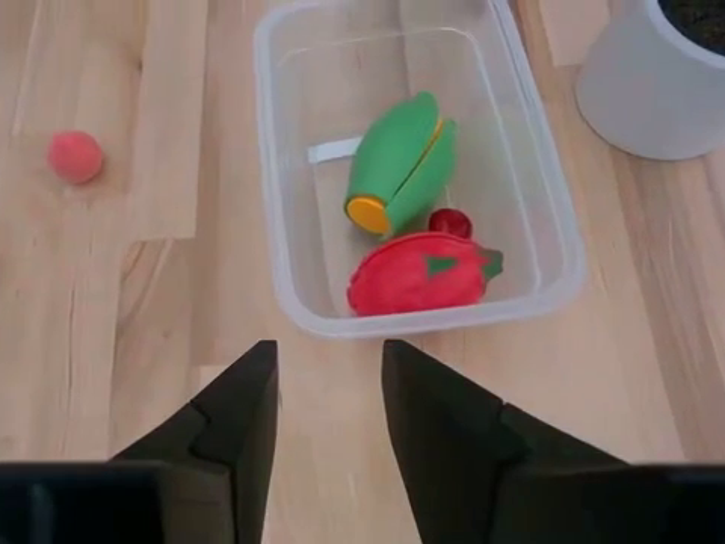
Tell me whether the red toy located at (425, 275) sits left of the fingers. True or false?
False
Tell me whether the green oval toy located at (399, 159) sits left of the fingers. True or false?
False
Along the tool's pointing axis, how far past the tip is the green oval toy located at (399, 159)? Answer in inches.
6.2 in
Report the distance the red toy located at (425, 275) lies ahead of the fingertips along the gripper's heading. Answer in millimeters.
118 mm
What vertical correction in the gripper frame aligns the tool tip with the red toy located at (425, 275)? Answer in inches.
Down: 1.0 in
